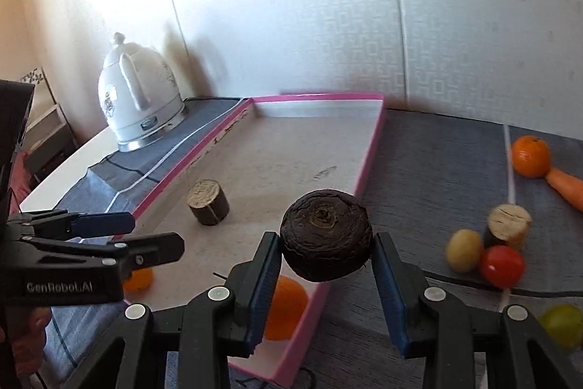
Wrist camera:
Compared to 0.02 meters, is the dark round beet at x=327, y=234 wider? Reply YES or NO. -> YES
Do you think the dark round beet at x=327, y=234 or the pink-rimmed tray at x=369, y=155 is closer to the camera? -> I'd say the dark round beet.
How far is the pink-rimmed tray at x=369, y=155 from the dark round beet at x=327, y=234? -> About 14.1 centimeters, straight-line.
